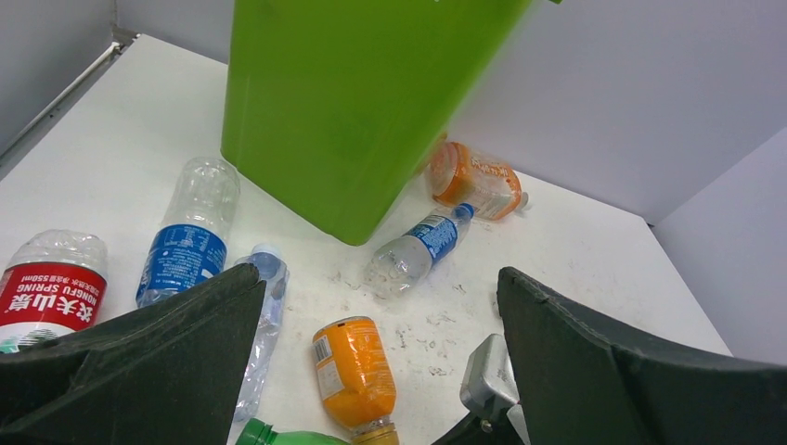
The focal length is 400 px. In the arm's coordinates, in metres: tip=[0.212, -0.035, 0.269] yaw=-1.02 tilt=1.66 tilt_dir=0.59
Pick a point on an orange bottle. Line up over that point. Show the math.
Orange bottle: pixel (354, 371)
Spot straight below the gripper: below the image
Gap right in the image ~ 0.064 m
Gap up in the image ~ 0.065 m
Image right, in the arm's axes = (cos(yaw), sin(yaw)) = (cos(-1.02), sin(-1.02)) = (0.523, -0.852)
Image up, in the arm's axes = (-sin(yaw), cos(yaw)) = (0.852, 0.523)
Move = gap right * image right + gap up * image up = 0.064 * (0.523, -0.852) + 0.065 * (0.852, 0.523) = (0.089, -0.021) m
Target = tip + move = (0.212, -0.035) + (0.089, -0.021) = (0.301, -0.056) m
Distance to move = sqrt(0.089**2 + (-0.021)**2) = 0.091 m
Already lined up (within 0.02 m)? 0.091 >= 0.02, so no
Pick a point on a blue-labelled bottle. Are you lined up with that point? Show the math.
Blue-labelled bottle: pixel (187, 255)
Spot straight below the gripper: below the image
Gap right in the image ~ -0.099 m
Gap up in the image ~ 0.133 m
Image right, in the arm's axes = (cos(yaw), sin(yaw)) = (cos(-1.02), sin(-1.02)) = (0.523, -0.852)
Image up, in the arm's axes = (-sin(yaw), cos(yaw)) = (0.852, 0.523)
Move = gap right * image right + gap up * image up = -0.099 * (0.523, -0.852) + 0.133 * (0.852, 0.523) = (0.062, 0.154) m
Target = tip + move = (0.212, -0.035) + (0.062, 0.154) = (0.274, 0.119) m
Distance to move = sqrt(0.062**2 + 0.154**2) = 0.166 m
Lined up (within 0.02 m)? 0.166 >= 0.02, so no
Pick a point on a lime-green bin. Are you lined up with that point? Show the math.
Lime-green bin: pixel (356, 69)
Spot straight below the gripper: below the image
Gap right in the image ~ -0.011 m
Gap up in the image ~ 0.269 m
Image right, in the arm's axes = (cos(yaw), sin(yaw)) = (cos(-1.02), sin(-1.02)) = (0.523, -0.852)
Image up, in the arm's axes = (-sin(yaw), cos(yaw)) = (0.852, 0.523)
Move = gap right * image right + gap up * image up = -0.011 * (0.523, -0.852) + 0.269 * (0.852, 0.523) = (0.223, 0.150) m
Target = tip + move = (0.212, -0.035) + (0.223, 0.150) = (0.435, 0.115) m
Distance to move = sqrt(0.223**2 + 0.150**2) = 0.269 m
Lined up (within 0.02 m)? 0.269 >= 0.02, so no
